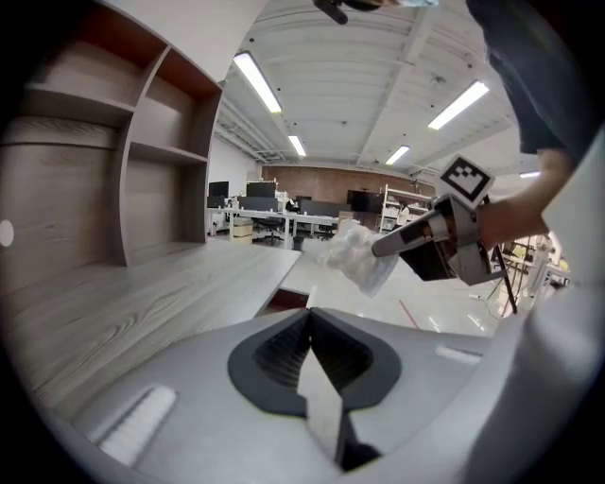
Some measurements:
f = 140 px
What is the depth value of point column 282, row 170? Roughly 5056mm.
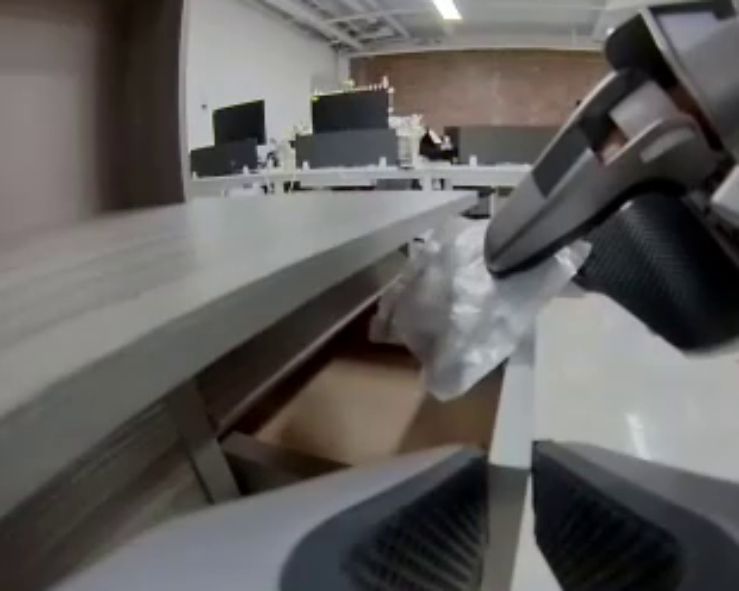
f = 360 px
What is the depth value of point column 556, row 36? Roughly 3708mm.
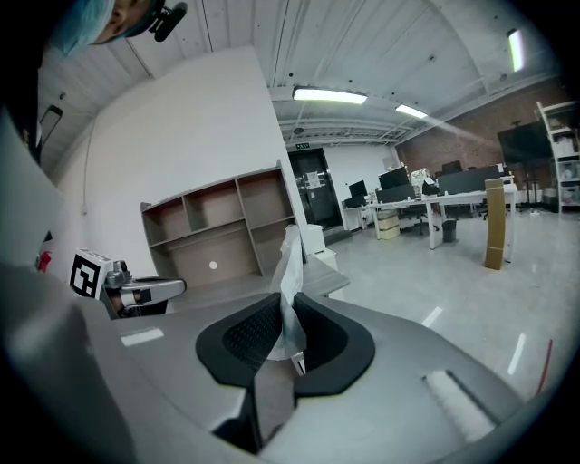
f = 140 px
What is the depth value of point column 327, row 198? Roughly 3868mm.
